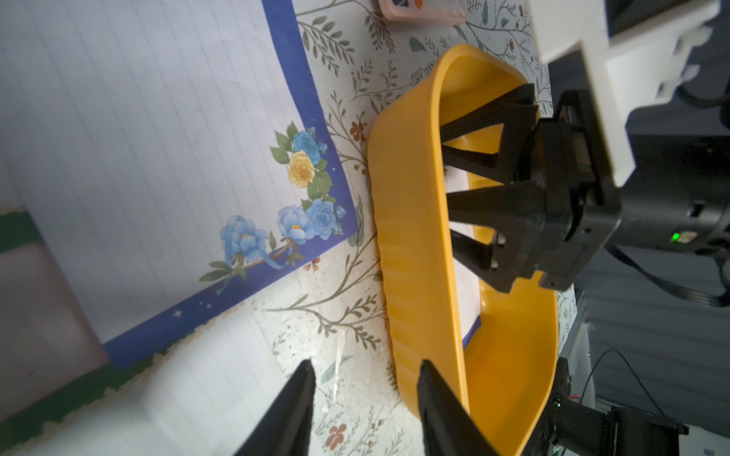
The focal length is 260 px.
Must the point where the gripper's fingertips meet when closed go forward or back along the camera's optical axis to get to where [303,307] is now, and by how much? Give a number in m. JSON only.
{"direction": "forward", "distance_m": 0.049}

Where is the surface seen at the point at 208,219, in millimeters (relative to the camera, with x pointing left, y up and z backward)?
(70, 4, -114)

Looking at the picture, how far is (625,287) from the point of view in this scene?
53.3 centimetres

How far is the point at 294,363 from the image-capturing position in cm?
14.0

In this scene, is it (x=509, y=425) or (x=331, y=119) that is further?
(x=509, y=425)

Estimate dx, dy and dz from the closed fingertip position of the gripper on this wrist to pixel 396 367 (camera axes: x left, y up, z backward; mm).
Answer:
(-23, -41, -84)

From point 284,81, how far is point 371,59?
0.07 metres

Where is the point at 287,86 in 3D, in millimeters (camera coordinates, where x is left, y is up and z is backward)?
(42, 72, -139)

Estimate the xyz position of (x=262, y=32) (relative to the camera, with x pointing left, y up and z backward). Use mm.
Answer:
(52, 93, -130)

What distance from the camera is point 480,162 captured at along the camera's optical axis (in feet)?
0.66

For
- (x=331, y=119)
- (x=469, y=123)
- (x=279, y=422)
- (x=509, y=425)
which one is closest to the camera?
(x=279, y=422)

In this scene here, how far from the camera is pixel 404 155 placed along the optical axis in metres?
0.13

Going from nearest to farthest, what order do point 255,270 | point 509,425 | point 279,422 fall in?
point 279,422
point 255,270
point 509,425

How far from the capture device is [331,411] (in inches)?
6.07

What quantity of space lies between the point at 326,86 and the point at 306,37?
26 mm

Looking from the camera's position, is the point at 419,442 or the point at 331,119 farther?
the point at 419,442

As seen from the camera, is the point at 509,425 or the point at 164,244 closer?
the point at 164,244

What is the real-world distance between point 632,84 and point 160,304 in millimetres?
195

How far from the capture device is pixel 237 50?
0.12 metres

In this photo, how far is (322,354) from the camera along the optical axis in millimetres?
152

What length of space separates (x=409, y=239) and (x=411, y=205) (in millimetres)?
18

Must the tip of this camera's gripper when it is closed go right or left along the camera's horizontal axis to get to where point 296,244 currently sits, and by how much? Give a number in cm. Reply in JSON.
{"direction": "left", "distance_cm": 3.7}

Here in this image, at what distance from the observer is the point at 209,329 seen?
112 mm

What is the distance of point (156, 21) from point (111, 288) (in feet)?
0.33

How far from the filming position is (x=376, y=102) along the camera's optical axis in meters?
0.18

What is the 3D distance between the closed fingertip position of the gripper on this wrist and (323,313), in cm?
6.2

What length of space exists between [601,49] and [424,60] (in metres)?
0.16
